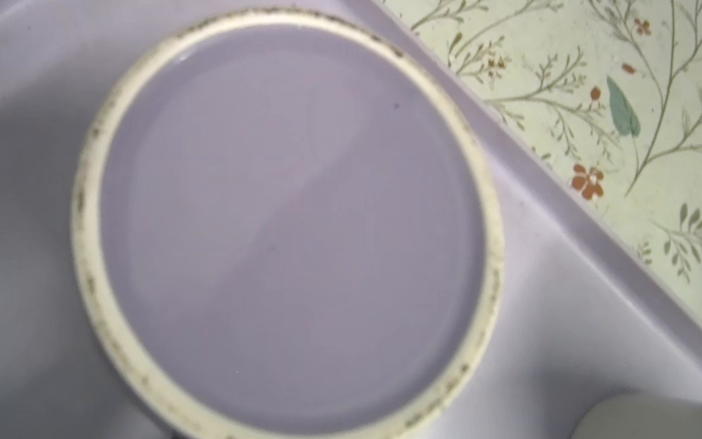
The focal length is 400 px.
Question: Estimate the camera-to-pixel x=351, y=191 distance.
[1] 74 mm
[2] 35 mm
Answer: [1] 74 mm

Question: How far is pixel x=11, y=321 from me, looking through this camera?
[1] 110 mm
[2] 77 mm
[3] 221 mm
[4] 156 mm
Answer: [1] 110 mm

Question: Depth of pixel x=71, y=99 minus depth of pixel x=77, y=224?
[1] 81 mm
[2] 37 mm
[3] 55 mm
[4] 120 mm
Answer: [1] 81 mm

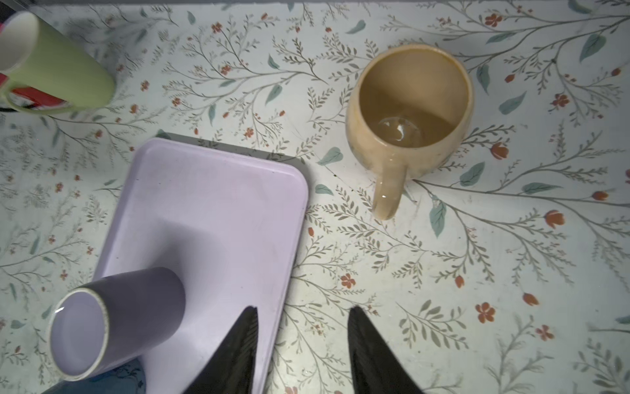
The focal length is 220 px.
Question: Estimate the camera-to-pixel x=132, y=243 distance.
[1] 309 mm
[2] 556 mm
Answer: [1] 309 mm

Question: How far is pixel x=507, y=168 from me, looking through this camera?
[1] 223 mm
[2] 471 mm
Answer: [1] 223 mm

